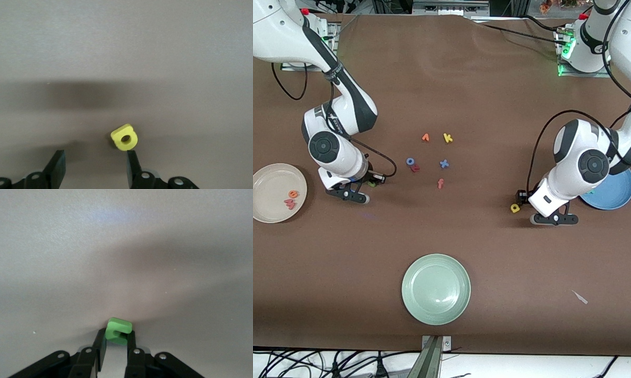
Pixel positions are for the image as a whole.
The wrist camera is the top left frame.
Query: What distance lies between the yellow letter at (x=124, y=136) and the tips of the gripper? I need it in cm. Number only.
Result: 4.6
